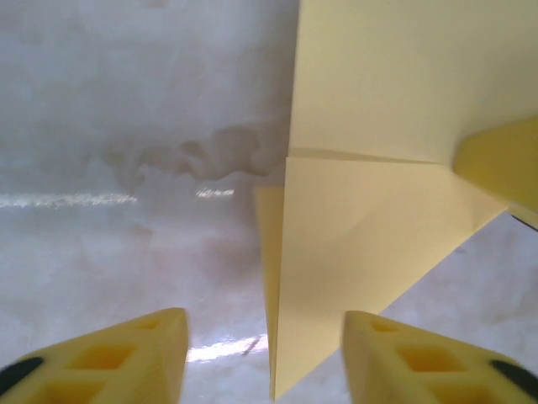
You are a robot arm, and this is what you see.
Q: Work out how far left or right the paper seen at 359,108 is from the claw.
A: right by 0.032 metres
Q: Would the gripper still be short of the paper seen at 359,108 after advancing 0.1 metres in the direction it points? (Y/N)
A: N
Q: wrist camera: gripper needs up or down to point at the paper seen at 359,108?
A: up
